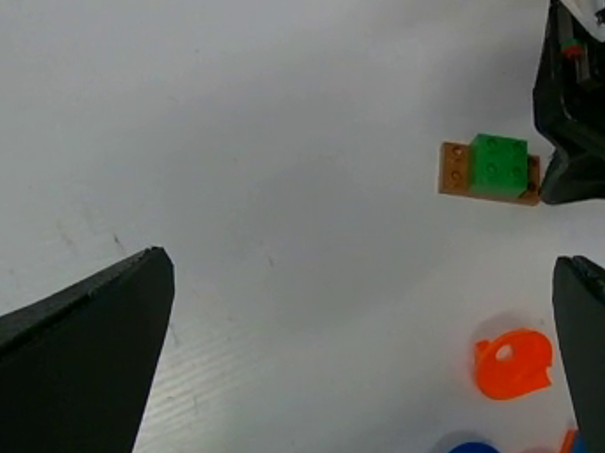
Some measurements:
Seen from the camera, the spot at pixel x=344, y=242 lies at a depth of 40.7 cm.
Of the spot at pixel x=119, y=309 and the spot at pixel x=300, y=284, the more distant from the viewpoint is the spot at pixel x=300, y=284.
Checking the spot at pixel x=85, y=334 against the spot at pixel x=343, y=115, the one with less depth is the spot at pixel x=85, y=334.
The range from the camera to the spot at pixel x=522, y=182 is 39.6 cm.
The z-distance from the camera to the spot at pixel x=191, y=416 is 37.7 cm.
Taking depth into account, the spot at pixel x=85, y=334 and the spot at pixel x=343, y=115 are 33.1 cm apart.
